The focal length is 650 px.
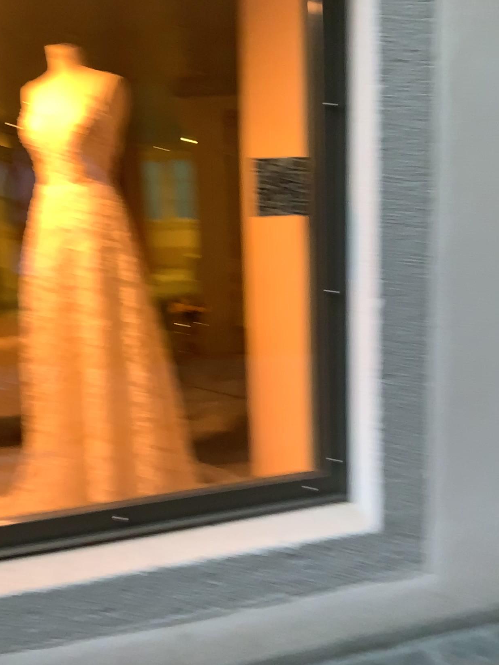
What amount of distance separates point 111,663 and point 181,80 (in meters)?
3.78

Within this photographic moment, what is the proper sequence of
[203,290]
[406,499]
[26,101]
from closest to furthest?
[406,499] → [26,101] → [203,290]

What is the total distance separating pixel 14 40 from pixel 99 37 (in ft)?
2.48

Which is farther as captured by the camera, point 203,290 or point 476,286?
point 203,290

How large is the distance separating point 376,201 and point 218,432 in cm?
219

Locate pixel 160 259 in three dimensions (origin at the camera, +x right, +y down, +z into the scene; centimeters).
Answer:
(-64, -53, 465)

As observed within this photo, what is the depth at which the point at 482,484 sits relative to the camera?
72.4 inches

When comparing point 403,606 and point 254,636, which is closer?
point 254,636

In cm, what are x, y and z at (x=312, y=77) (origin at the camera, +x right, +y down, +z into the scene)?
(16, -65, 164)

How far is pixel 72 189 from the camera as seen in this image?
2.17 metres

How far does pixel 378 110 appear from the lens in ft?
5.05

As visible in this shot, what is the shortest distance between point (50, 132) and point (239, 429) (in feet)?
6.50

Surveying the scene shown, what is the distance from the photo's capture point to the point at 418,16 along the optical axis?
5.01ft

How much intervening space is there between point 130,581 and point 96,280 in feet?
3.45

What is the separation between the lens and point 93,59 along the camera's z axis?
4078mm

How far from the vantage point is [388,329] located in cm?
167

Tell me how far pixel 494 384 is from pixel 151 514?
993 millimetres

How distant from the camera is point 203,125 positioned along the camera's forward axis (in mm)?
4611

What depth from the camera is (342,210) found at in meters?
1.66

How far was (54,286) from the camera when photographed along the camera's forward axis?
7.21ft

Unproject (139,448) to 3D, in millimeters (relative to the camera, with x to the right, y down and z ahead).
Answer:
(-407, 425, 2395)

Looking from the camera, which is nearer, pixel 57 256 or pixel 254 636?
pixel 254 636

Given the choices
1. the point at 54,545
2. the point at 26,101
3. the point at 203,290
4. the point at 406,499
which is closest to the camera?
the point at 54,545
